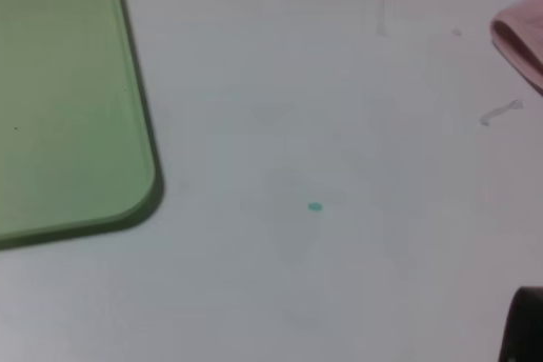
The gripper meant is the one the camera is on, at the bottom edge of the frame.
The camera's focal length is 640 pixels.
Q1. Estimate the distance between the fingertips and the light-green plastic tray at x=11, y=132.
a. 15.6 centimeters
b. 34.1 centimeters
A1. b

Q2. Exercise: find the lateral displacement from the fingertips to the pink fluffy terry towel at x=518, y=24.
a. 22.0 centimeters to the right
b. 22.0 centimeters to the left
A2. a

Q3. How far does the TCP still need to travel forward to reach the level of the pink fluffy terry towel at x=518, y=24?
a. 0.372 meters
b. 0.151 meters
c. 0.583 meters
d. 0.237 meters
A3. a

